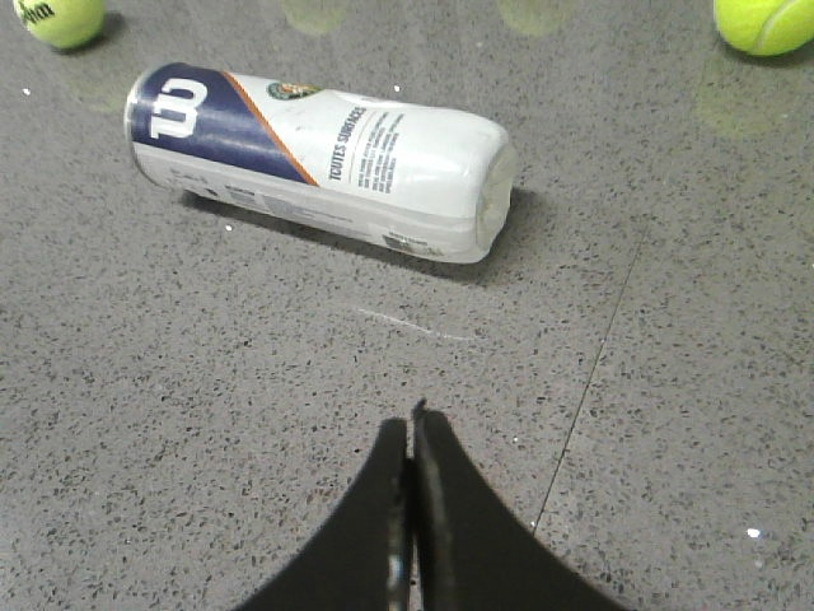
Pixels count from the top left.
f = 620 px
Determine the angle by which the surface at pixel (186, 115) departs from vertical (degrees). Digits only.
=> 56
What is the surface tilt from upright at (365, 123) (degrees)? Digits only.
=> 83
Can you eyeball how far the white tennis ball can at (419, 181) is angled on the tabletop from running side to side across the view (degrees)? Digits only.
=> 23
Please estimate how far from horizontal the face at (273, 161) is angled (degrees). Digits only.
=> 55
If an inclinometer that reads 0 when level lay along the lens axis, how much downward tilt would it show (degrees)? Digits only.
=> 52
